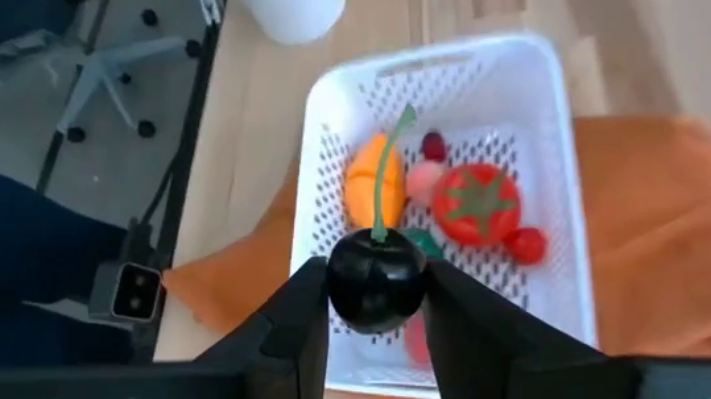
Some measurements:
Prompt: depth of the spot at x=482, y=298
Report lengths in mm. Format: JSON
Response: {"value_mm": 81}

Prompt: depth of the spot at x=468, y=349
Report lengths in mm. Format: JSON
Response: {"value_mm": 73}

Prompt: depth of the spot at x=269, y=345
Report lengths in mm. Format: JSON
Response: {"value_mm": 62}

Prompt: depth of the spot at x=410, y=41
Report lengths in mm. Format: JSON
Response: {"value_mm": 394}

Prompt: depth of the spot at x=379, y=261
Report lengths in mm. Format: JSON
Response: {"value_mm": 96}

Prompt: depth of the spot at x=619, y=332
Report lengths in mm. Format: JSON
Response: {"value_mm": 250}

